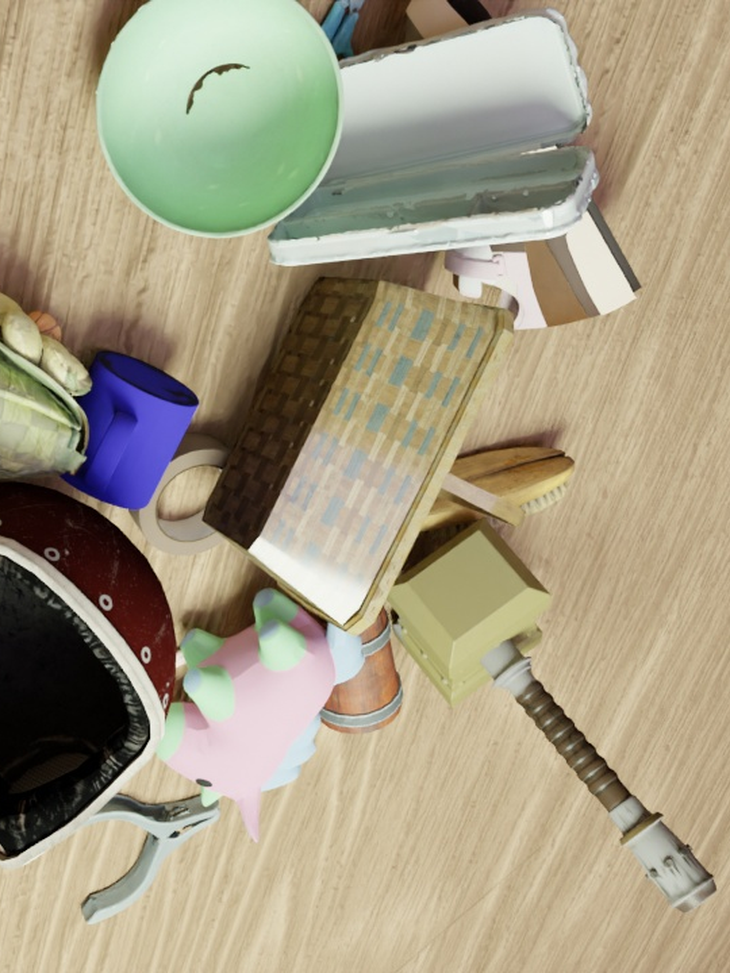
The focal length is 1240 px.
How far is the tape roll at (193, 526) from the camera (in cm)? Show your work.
Edges: (186, 433), (186, 555)
Real size: about 9.4 cm
Apparent size = 555 - 433 = 122 px
Distance = focal length * real size / apparent size = 1240 * 9.4 / 122 = 95.5 cm
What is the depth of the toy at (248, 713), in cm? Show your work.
Edges: (301, 606), (197, 784)
Real size: about 17.1 cm
Apparent size = sqrt((301 - 197)^2 + (784 - 606)^2) = 206 px
Distance = focal length * real size / apparent size = 1240 * 17.1 / 206 = 102.9 cm
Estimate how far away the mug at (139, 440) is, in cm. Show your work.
Edges: (153, 365), (95, 498)
Real size: about 10.0 cm
Apparent size = sqrt((153 - 95)^2 + (498 - 365)^2) = 145 px
Distance = focal length * real size / apparent size = 1240 * 10.0 / 145 = 85.5 cm
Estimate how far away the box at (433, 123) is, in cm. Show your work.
Edges: (280, 221), (579, 221)
Real size: about 18.9 cm
Apparent size = 579 - 280 = 299 px
Distance = focal length * real size / apparent size = 1240 * 18.9 / 299 = 78.4 cm
